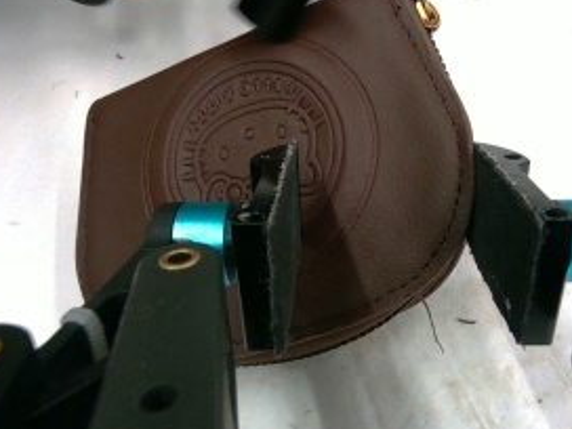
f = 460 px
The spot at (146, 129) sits 12.8 centimetres from the camera.
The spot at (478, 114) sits 16.5 centimetres from the camera.
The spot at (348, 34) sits 10.7 centimetres from the camera.
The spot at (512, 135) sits 15.6 centimetres from the camera.
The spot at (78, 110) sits 20.8 centimetres from the camera.
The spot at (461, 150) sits 9.0 centimetres from the camera.
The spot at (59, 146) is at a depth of 19.7 centimetres.
